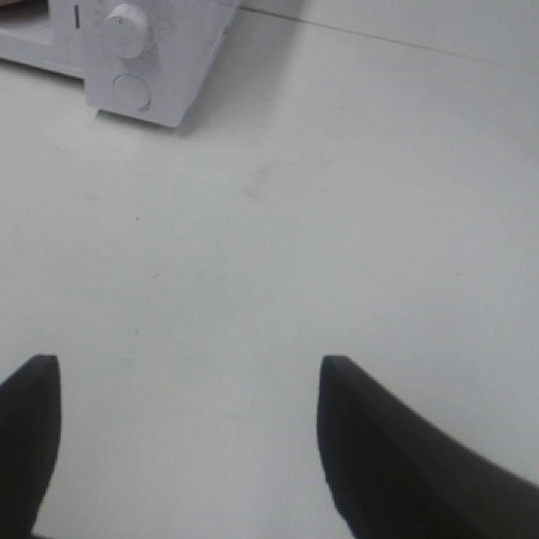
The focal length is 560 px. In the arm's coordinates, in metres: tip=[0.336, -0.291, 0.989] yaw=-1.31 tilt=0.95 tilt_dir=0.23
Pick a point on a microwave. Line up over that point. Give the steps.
Microwave: pixel (143, 55)
Where the gripper would land: (158, 537)
Gap right in the image ~ -0.025 m
Gap up in the image ~ 0.350 m
Image right, in the arm's axes = (cos(yaw), sin(yaw)) = (cos(-1.31), sin(-1.31)) = (0.258, -0.966)
Image up, in the arm's axes = (-sin(yaw), cos(yaw)) = (0.966, 0.258)
Move = gap right * image right + gap up * image up = -0.025 * (0.258, -0.966) + 0.350 * (0.966, 0.258) = (0.332, 0.114) m
Goal = tip + move = (0.336, -0.291) + (0.332, 0.114) = (0.668, -0.177) m
Distance to move = sqrt(0.332**2 + 0.114**2) = 0.351 m
Lined up before the move (within 0.02 m)? 0.351 >= 0.02, so no
